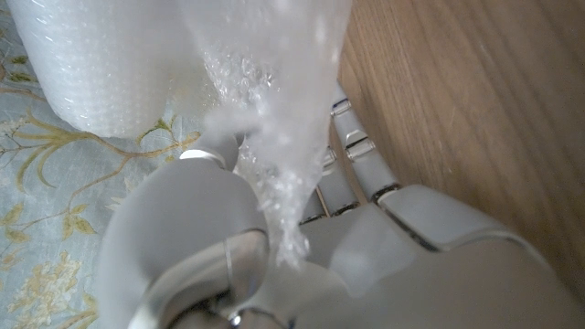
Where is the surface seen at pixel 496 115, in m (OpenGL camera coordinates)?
(0.107, 0.025, -0.104)

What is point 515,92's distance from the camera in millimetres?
98

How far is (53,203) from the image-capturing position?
1.100 ft

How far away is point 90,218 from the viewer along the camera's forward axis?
0.34 meters

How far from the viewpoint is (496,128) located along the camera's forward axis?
4.09 inches

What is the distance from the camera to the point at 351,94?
20.2 cm

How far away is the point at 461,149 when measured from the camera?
11.8 centimetres

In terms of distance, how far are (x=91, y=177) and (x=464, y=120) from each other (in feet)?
1.72

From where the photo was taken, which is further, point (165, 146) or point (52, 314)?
point (165, 146)

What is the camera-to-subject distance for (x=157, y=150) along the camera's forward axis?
1.471ft

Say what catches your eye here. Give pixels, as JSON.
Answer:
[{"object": "roll", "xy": [101, 63]}, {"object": "crumpled sheet", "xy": [273, 137]}]

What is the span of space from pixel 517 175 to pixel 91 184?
0.53m

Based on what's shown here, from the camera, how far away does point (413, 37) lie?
0.473 ft

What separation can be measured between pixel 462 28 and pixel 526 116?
5.8cm

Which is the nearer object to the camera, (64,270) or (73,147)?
(64,270)

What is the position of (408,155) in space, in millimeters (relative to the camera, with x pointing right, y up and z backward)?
(87, 9, -147)

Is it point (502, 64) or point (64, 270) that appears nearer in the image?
point (502, 64)

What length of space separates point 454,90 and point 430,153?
36 millimetres
